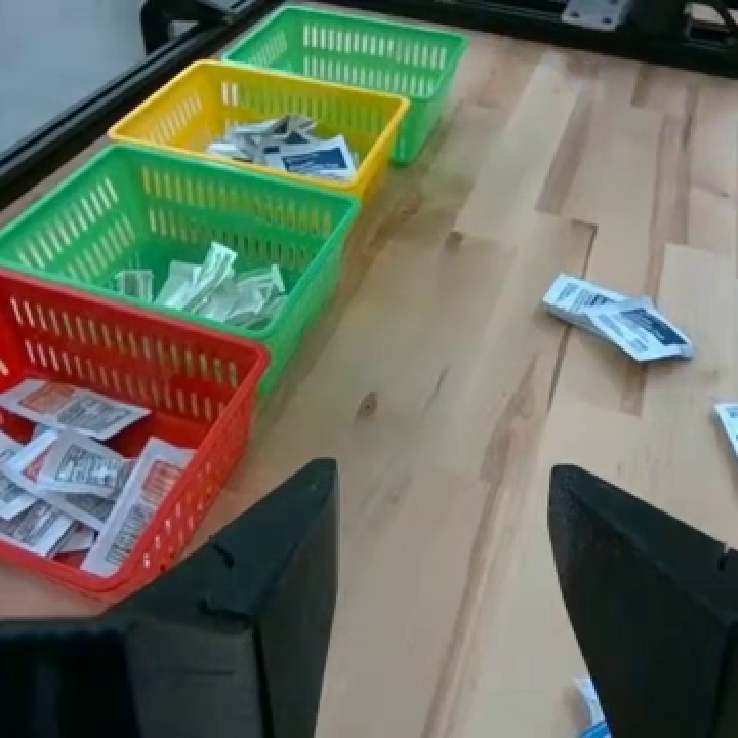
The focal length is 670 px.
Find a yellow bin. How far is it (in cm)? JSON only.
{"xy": [218, 95], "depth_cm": 46.3}
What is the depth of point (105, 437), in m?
0.299
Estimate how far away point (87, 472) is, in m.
0.280
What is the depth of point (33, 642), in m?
0.036
